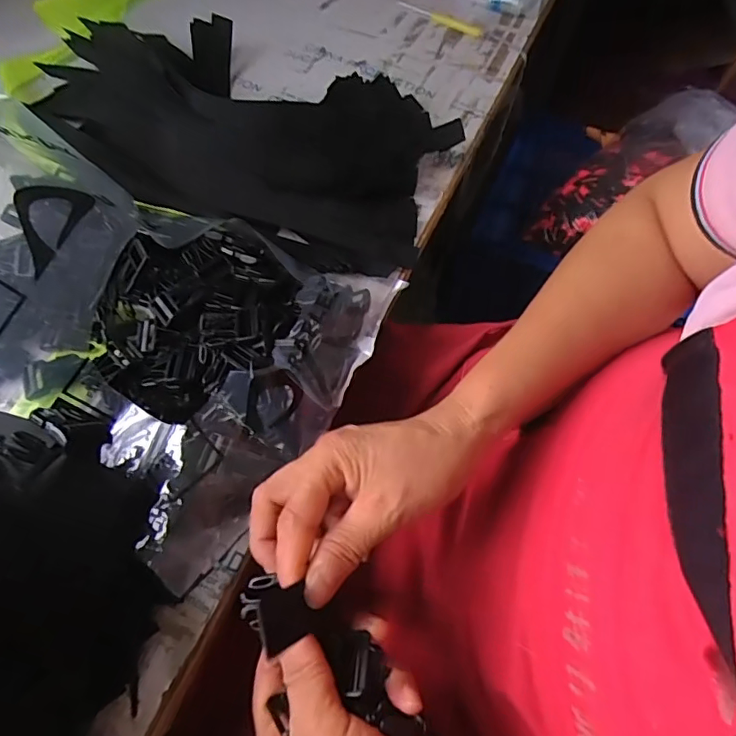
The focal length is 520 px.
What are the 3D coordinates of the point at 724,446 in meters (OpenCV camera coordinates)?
(0.131, 0.029, 0.191)

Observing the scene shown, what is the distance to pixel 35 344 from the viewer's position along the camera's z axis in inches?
16.60

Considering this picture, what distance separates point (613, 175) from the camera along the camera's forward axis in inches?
26.33

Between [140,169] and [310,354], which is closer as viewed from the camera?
[310,354]

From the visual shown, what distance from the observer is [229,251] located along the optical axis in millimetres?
436

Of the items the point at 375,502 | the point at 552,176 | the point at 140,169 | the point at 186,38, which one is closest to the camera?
the point at 375,502

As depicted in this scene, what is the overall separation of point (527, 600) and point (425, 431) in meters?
0.105

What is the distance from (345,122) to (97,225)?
0.244m

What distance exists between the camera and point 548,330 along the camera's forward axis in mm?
311

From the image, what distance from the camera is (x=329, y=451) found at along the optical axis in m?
0.276

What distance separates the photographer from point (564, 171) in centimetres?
77.2

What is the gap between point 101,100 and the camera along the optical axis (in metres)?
0.537

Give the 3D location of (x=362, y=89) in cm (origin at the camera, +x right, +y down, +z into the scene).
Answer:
(-0.6, -28.5, 52.9)

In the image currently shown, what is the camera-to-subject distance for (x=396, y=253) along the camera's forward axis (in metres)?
0.472

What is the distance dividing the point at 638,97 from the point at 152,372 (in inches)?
47.43

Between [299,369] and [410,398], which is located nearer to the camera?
[299,369]

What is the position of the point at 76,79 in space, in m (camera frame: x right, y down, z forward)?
(-0.315, -0.312, 0.556)

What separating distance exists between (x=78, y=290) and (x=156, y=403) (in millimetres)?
139

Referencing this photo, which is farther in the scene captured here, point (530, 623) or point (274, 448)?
point (274, 448)

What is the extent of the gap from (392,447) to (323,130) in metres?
0.338

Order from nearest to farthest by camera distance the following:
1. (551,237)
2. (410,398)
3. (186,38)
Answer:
(410,398)
(186,38)
(551,237)

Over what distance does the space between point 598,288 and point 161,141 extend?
0.413 metres

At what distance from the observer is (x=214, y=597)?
1.106 ft
